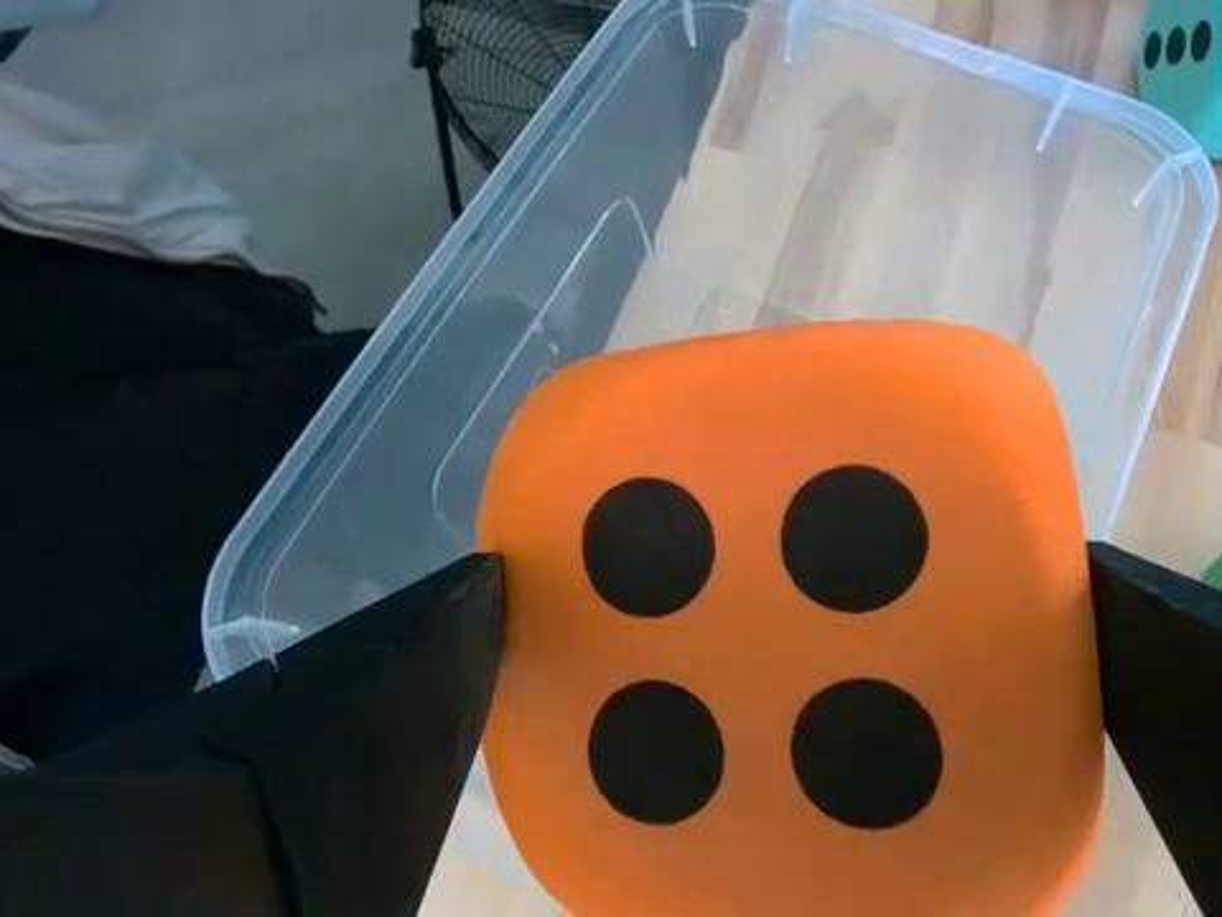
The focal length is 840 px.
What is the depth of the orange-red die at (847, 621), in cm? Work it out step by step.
True size ≈ 7.0 cm
Opposite edges: (507, 630), (1090, 615)
Size in the image = √((1090 - 507)² + (630 - 615)²) = 583 px
Distance from the camera = focal length × true size / size in the image = 840 × 7.0 / 583 = 10.1 cm
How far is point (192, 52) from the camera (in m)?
1.56
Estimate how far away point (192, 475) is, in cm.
56.1
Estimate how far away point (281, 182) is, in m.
1.44
